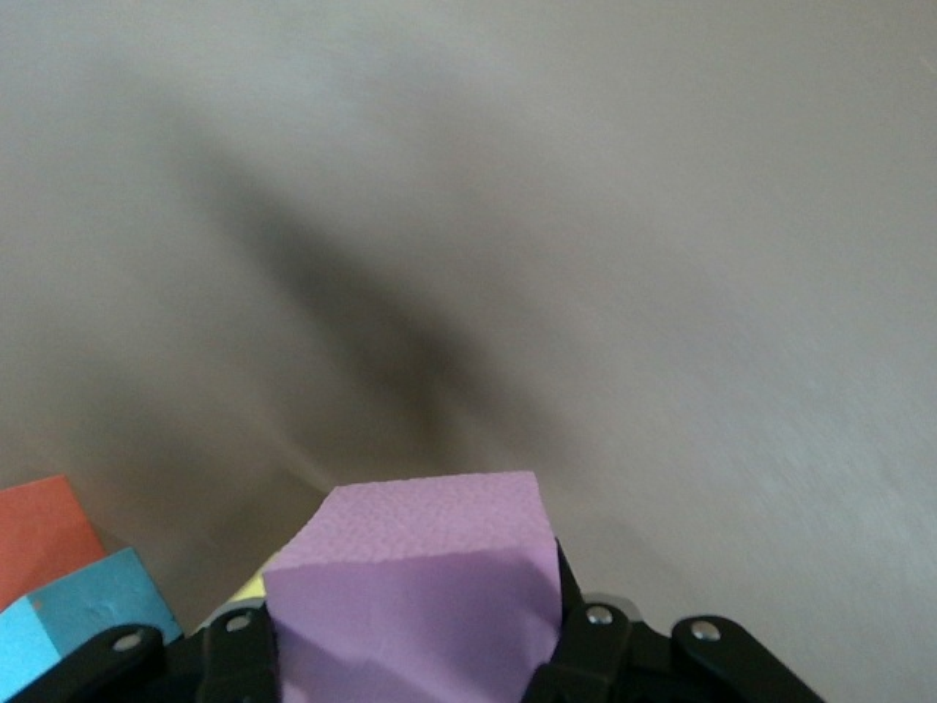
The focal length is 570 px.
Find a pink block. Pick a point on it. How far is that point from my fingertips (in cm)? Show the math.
Where the fingertips would meet: pixel (434, 560), depth: about 16.4 cm
Pink block: pixel (415, 593), depth: about 11.2 cm
Ahead = object depth - fingertip depth = 11.2 - 16.4 = -5.2 cm
Right of the fingertips: about -0.1 cm
Down from the fingertips: about -1.2 cm
Distance = sqrt(ahead^2 + right^2 + down^2) = sqrt((-5.2)^2 + (-0.1)^2 + (-1.2)^2) = 5.3 cm
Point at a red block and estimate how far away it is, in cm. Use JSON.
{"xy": [50, 541], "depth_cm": 30.2}
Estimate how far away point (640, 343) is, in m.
0.258
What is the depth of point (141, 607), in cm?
30.3
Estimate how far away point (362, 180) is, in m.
0.287
